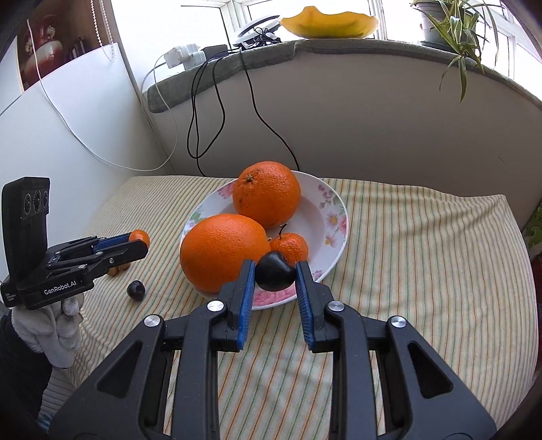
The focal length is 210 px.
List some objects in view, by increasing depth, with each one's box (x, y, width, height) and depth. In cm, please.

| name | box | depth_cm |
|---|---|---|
| orange fruit | [180, 214, 91, 80] | 14.1 |
| orange fruit | [270, 233, 39, 33] | 17.4 |
| orange fruit | [232, 161, 69, 67] | 19.8 |
| white floral plate | [180, 171, 169, 139] | 21.5 |
| white power adapter | [164, 43, 42, 27] | 35.5 |

